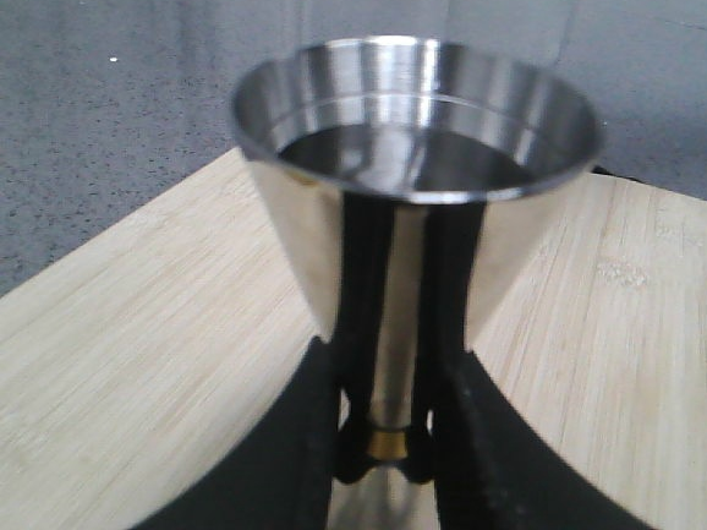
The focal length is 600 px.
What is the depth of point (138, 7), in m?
0.52
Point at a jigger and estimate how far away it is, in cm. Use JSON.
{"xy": [414, 163], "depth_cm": 11.1}
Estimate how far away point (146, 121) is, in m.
0.35
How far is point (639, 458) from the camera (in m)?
0.17
